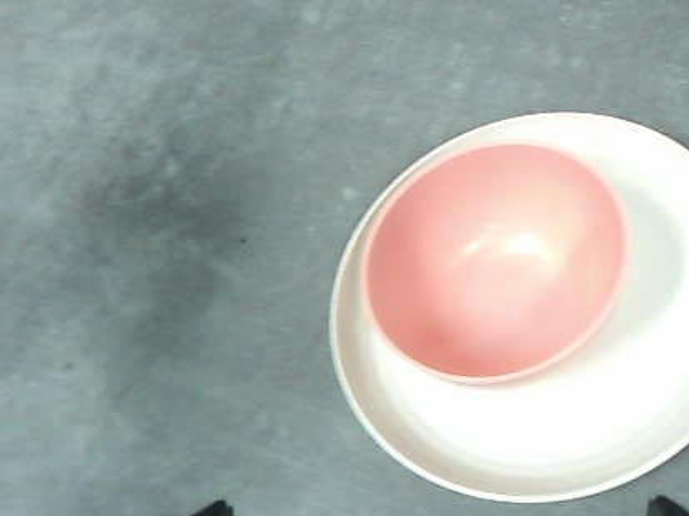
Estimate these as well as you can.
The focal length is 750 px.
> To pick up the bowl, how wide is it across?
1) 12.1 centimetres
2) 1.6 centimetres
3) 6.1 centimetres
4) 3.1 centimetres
1
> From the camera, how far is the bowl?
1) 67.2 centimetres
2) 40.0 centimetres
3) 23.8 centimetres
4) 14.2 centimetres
2
